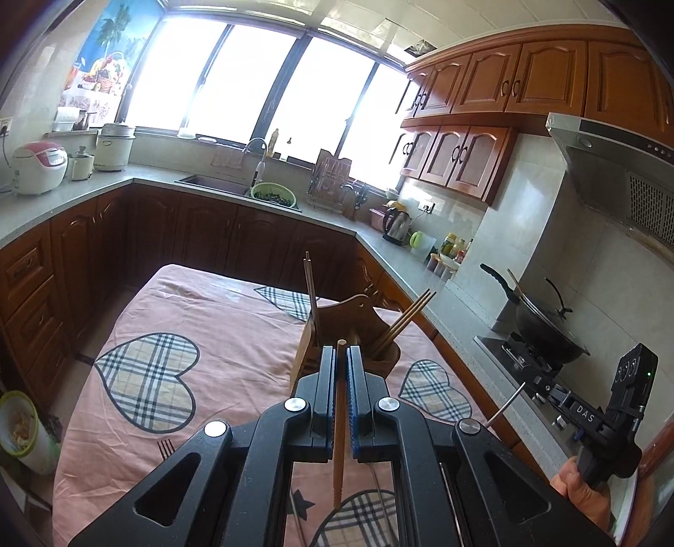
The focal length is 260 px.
From the lens, the point at (361, 77) is about 166 centimetres away.
The distance from the camera to the point at (179, 251) is 131 centimetres.
The distance from the point at (179, 251) to the point at (249, 211) is 50 centimetres.
